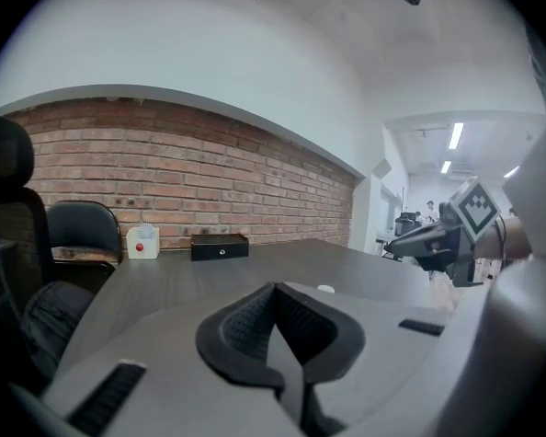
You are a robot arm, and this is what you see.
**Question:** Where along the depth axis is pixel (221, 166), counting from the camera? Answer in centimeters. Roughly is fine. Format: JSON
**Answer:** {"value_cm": 66}

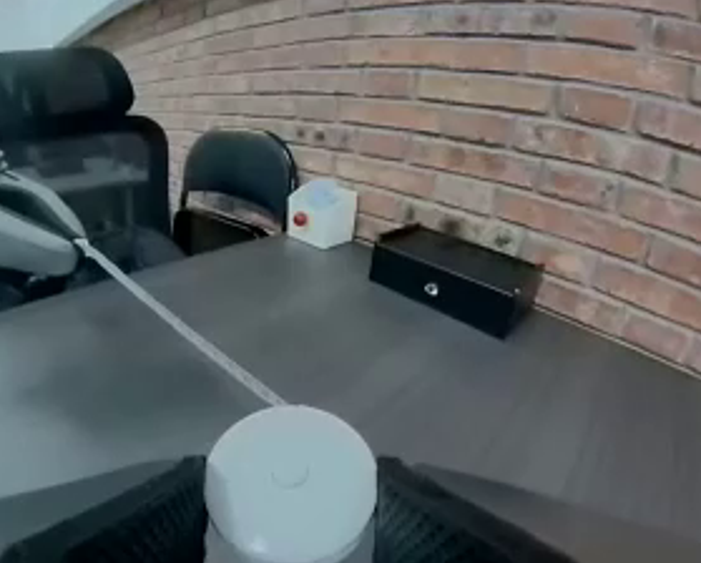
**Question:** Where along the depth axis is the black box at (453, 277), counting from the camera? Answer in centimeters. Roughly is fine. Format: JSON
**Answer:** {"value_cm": 56}

